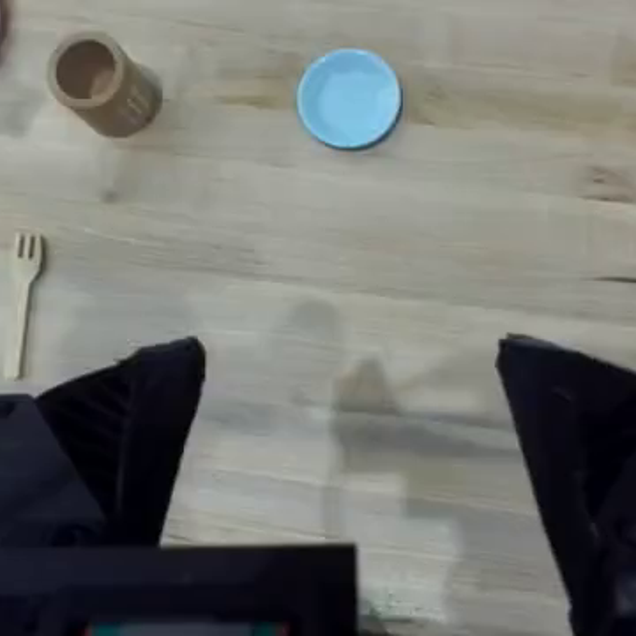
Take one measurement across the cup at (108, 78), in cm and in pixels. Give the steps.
Physical size ≈ 5.4 cm
Opposite edges: (76, 113), (128, 58)
Size in pixels = √((128 - 76)² + (113 - 58)²) = 76 px
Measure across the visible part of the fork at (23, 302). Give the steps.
Physical size ≈ 11.4 cm
Opposite edges: (19, 377), (28, 233)
Size in pixels = √((28 - 19)² + (377 - 233)²) = 144 px
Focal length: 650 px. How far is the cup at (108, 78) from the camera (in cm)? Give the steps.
Depth = focal length · physical size / size in pixels = 650 · 5.4 / 76 = 46.2 cm
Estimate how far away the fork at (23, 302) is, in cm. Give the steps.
Depth = focal length · physical size / size in pixels = 650 · 11.4 / 144 = 51.5 cm
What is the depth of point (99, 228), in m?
0.509
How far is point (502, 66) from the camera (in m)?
0.502
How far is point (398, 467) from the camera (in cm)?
47.6
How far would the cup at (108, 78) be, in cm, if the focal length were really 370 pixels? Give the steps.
Depth = focal length · physical size / size in pixels = 370 · 5.4 / 76 = 26.3 cm
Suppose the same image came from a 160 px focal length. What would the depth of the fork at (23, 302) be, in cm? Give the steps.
Depth = focal length · physical size / size in pixels = 160 · 11.4 / 144 = 12.7 cm
